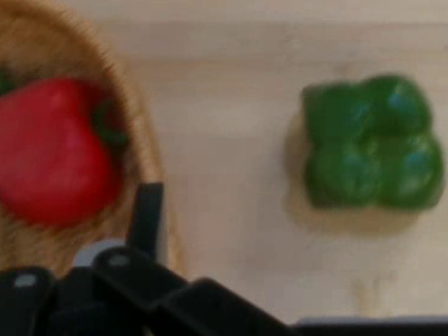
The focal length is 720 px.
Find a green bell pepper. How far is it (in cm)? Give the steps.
Position in the image: (375, 153)
Edge pixels: (371, 80), (375, 203)
Size in pixels = √((375 − 371)² + (203 − 80)²) = 123 px
Real size ≈ 5.4 cm
Depth = focal length × real size ÷ size in pixels = 720 × 5.4 ÷ 123 = 31.6 cm
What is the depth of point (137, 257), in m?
0.130
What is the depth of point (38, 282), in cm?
12.1
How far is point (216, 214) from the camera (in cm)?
39.3
